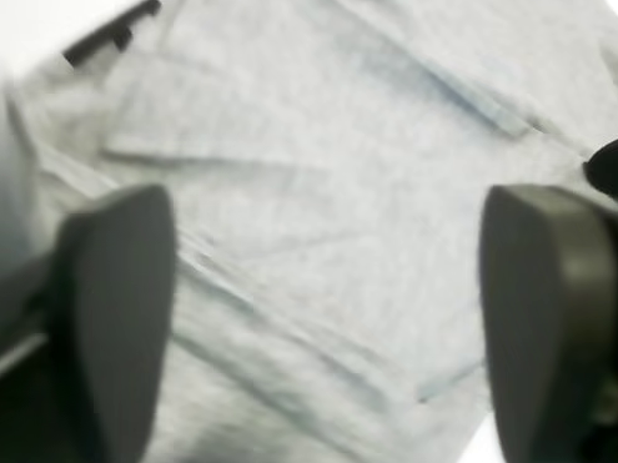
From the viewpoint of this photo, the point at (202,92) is 191 mm away.
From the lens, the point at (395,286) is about 195 mm away.
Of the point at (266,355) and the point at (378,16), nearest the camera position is the point at (266,355).
